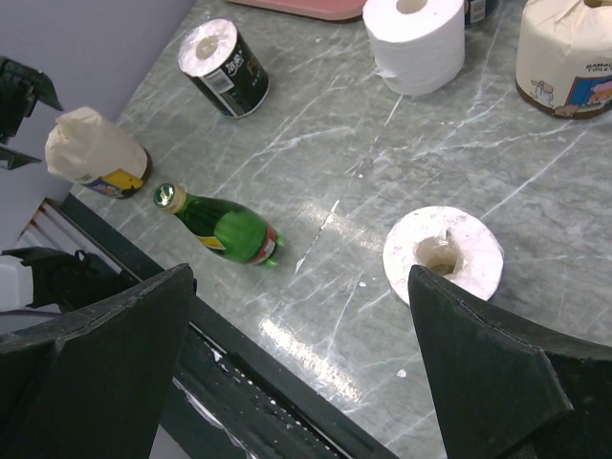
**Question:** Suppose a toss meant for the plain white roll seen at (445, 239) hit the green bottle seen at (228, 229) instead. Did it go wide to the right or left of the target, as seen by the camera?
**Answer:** left

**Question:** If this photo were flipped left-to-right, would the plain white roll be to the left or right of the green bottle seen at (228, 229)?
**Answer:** left

